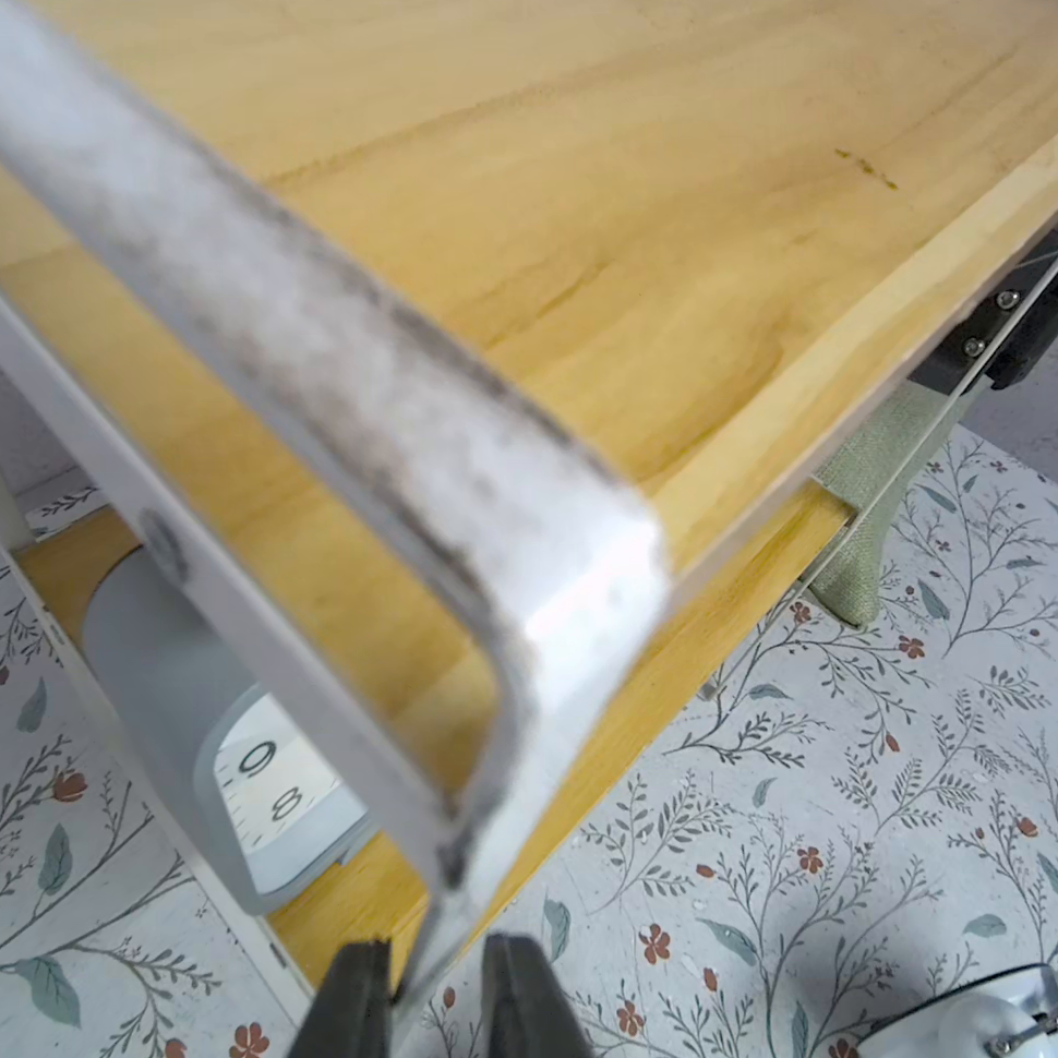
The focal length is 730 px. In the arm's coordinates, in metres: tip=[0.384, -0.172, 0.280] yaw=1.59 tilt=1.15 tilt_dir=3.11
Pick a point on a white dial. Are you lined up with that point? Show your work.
White dial: pixel (278, 779)
Spot straight below the gripper: (457, 974)
Error right in the image: about -0.033 m
Error up in the image: about 0.044 m
Image right, in the arm's axes = (cos(yaw), sin(yaw)) = (cos(1.59), sin(1.59)) = (-0.019, 1.000)
Image up, in the arm's axes = (-sin(yaw), cos(yaw)) = (-1.000, -0.019)
Move = error right * image right + error up * image up = -0.033 * (-0.019, 1.000) + 0.044 * (-1.000, -0.019) = (-0.043, -0.034) m
New position = tip + move = (0.384, -0.172) + (-0.043, -0.034) = (0.341, -0.206) m
Distance to move = sqrt((-0.043)^2 + (-0.034)^2) = 0.055 m
Lined up (within 0.02 m)? 0.055 >= 0.02, so no
